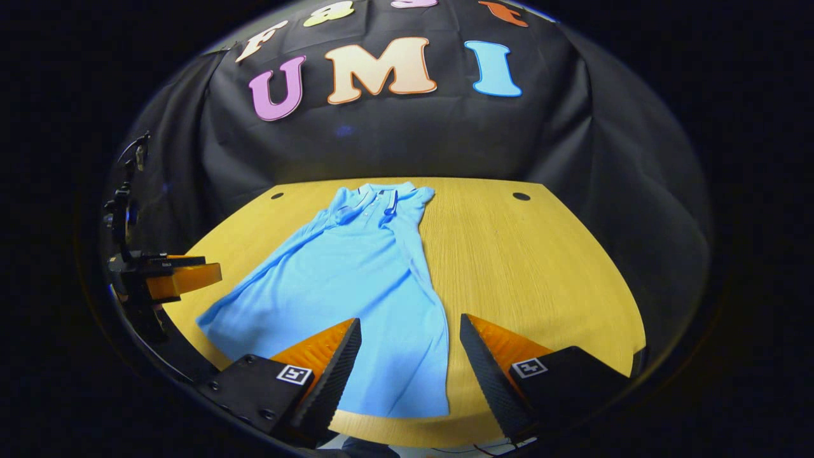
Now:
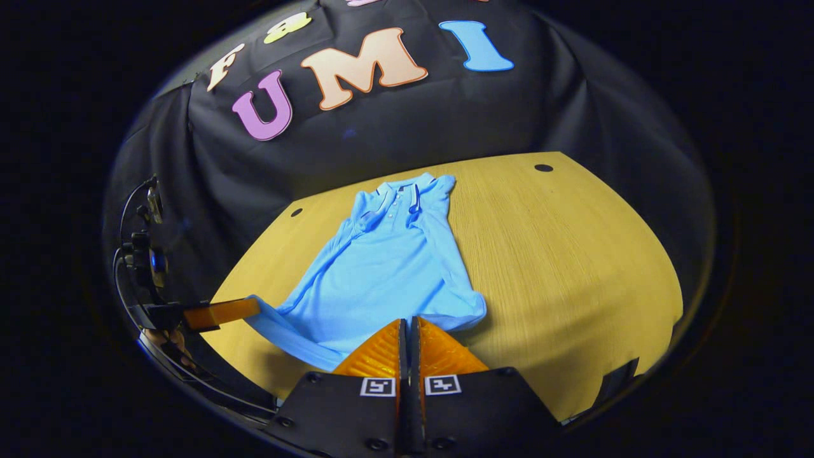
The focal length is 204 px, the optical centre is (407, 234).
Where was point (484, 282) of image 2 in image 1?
[442, 286]
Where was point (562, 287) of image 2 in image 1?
[516, 301]
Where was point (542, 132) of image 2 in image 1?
[528, 162]
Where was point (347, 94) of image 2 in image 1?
[356, 93]
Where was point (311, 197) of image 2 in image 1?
[294, 184]
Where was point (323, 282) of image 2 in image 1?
[288, 263]
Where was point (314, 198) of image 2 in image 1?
[297, 186]
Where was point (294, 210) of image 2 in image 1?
[275, 194]
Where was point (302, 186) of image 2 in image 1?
[288, 172]
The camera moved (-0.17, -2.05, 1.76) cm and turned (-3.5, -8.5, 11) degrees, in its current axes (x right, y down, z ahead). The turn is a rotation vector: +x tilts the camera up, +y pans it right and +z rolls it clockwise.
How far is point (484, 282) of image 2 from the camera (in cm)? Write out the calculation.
Same point in image 1: (442, 286)
Lens distortion: too large to triangulate
Estimated depth ≈ 25.3 cm
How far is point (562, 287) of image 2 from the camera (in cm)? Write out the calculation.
Same point in image 1: (516, 301)
Lens distortion: too large to triangulate
Estimated depth ≈ 20.2 cm
